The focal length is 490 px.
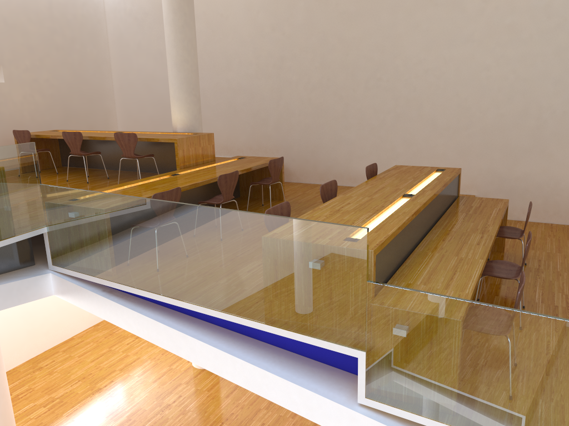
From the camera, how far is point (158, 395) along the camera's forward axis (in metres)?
7.24

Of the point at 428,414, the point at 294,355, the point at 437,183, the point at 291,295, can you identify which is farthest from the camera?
the point at 437,183

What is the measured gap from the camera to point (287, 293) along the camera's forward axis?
3.17 meters

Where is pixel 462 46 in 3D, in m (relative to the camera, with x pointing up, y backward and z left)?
(2.23, -6.61, -2.38)

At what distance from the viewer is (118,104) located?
9746 mm

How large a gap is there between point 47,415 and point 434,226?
6.14 meters

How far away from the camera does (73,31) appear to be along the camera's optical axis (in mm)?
8797

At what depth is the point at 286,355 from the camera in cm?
354

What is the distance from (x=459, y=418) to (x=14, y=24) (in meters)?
8.42

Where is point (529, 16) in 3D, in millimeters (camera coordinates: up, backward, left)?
(2466, -6169, -3064)

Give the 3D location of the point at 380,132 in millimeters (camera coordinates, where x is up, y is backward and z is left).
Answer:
(1214, -7400, -1448)

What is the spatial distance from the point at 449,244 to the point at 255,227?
5.59 ft

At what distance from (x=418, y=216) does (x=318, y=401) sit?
1.64 m

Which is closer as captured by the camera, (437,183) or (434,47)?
(437,183)

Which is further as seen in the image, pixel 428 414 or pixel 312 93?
pixel 312 93

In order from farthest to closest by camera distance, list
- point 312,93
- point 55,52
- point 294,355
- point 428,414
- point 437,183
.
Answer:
point 55,52
point 312,93
point 437,183
point 294,355
point 428,414

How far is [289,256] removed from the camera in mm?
3099

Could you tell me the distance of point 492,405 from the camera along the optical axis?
102 inches

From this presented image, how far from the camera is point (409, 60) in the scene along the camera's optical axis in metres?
6.97

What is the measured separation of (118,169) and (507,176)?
18.7 ft

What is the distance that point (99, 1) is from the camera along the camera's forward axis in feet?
30.3

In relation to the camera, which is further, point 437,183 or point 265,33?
point 265,33

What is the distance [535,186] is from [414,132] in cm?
178
